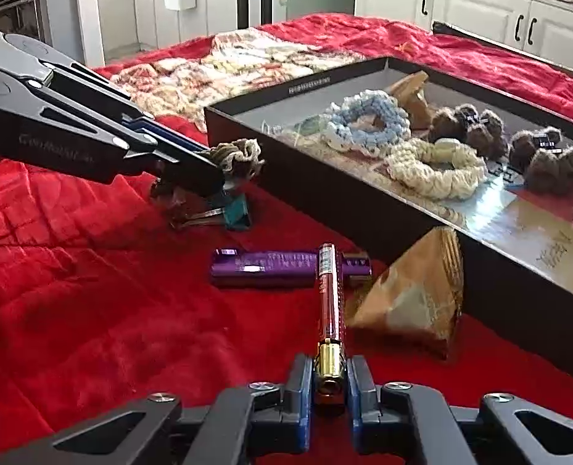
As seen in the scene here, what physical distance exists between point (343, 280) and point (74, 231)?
176 mm

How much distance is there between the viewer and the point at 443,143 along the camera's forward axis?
1.013 ft

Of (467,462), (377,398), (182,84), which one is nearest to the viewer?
(467,462)

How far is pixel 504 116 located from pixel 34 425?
0.41 m

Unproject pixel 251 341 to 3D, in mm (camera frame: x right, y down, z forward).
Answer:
(-16, 49, 202)

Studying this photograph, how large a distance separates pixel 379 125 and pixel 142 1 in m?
3.67

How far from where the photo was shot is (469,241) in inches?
7.64

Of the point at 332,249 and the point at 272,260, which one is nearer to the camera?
the point at 332,249

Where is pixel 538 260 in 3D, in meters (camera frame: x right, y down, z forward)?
(0.143, 0.015, 0.234)

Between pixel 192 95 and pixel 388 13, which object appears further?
pixel 388 13

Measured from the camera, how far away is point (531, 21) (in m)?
1.49

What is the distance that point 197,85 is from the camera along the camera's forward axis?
0.48m

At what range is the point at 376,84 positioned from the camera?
16.91 inches

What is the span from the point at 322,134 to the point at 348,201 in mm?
112

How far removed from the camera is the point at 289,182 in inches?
11.03

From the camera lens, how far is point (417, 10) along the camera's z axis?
1.86 metres

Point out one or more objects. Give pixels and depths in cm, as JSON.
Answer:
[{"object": "red tube", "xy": [328, 297], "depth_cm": 16.5}]

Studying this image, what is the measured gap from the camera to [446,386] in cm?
17.9
